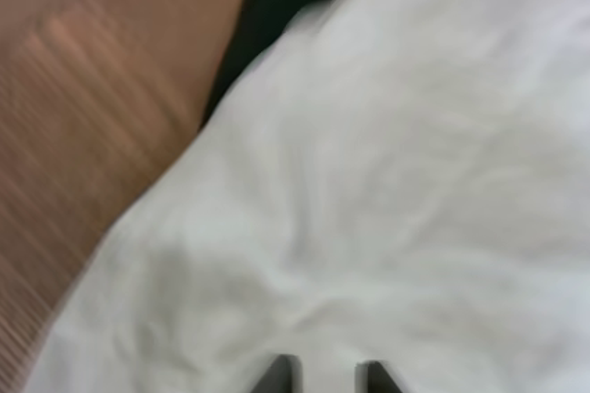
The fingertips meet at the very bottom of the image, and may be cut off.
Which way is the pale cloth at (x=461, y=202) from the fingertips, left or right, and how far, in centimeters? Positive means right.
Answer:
6.1
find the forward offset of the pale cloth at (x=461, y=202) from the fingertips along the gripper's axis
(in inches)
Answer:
4.8
